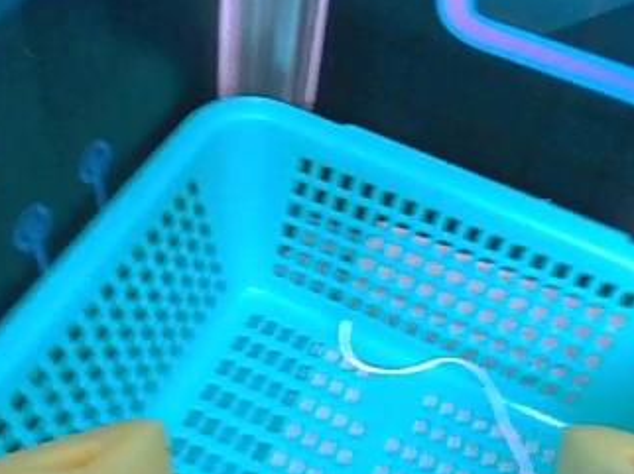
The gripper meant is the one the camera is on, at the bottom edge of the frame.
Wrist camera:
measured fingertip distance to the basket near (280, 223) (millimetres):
296
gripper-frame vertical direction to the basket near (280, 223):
down
